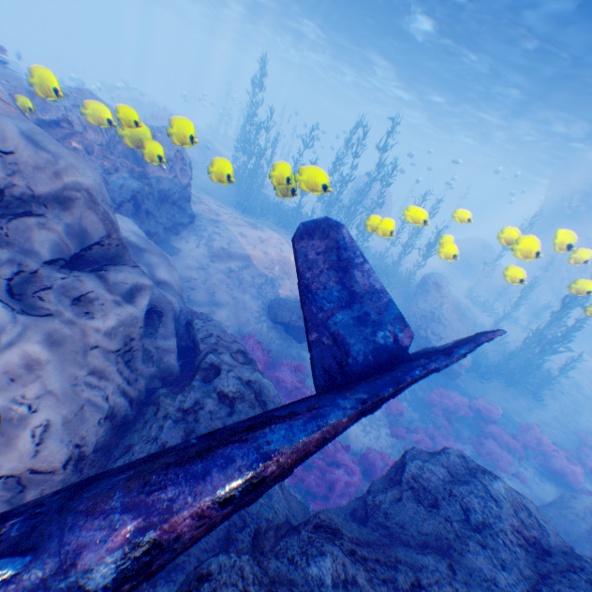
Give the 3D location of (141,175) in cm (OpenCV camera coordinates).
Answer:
(-533, -416, 1035)

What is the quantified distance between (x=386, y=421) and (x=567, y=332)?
10178 mm

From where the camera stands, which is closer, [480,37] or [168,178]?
[168,178]

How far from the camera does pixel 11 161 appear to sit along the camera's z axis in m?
4.04

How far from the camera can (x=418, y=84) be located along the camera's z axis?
85.4ft

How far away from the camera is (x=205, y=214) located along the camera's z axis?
518 inches

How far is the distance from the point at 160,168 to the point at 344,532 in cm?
1122

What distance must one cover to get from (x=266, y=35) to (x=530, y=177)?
38.3 metres

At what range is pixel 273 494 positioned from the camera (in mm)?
4151

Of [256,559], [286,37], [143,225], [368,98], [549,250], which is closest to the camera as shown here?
[256,559]

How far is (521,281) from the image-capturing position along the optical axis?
7.16 m

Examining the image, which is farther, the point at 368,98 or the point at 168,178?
the point at 368,98

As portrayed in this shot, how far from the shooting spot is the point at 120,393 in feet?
15.0

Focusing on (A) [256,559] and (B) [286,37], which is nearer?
(A) [256,559]

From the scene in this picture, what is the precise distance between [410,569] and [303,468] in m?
5.34

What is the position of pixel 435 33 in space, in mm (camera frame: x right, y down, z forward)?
(7665, -14491, 16603)

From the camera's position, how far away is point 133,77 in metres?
78.5

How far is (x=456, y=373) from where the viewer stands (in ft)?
48.3

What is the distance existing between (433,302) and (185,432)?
1532 cm

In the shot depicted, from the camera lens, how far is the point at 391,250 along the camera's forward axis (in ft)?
89.4

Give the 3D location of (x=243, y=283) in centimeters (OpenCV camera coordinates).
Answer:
(-204, -49, 1153)

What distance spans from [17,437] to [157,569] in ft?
7.67

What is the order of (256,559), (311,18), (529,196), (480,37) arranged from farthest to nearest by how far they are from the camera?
(529,196) > (311,18) > (480,37) > (256,559)
